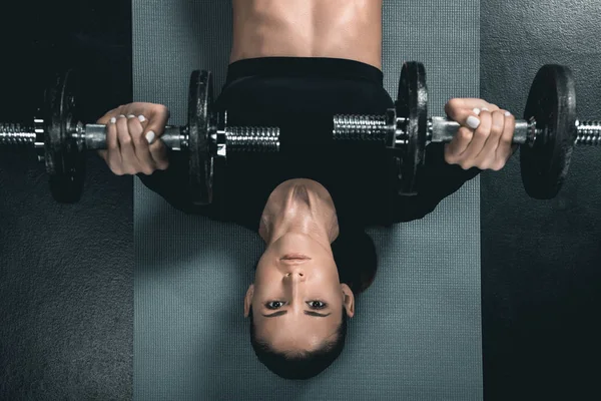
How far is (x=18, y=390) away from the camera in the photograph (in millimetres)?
1718

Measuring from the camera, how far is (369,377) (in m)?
1.54

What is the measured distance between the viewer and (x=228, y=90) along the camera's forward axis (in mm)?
1287

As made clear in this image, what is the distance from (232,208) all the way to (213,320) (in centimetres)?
39

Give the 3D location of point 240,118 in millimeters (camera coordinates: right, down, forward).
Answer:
(-132, -181, 1230)

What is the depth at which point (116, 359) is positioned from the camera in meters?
1.72

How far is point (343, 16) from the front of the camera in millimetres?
1317

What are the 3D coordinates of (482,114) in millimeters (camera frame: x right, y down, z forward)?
(347, -163, 1061)

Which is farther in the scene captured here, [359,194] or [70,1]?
[70,1]

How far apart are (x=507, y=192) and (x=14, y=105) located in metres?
1.56

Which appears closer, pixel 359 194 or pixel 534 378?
pixel 359 194

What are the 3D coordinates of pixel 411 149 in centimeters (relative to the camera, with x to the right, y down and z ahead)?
(20, -9, 98)

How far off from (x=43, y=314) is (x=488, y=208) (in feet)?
4.69

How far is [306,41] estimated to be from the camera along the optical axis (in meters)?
1.32

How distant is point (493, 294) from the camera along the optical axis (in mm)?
1749

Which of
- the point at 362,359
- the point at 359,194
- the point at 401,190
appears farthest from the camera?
the point at 362,359

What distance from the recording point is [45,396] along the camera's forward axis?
5.63 ft

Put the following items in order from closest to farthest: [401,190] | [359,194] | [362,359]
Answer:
[401,190]
[359,194]
[362,359]

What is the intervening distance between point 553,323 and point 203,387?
109 cm

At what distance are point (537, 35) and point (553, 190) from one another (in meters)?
0.89

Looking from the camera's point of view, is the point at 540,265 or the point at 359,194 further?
the point at 540,265

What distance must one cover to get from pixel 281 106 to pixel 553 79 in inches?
21.6

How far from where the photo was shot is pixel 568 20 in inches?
69.6
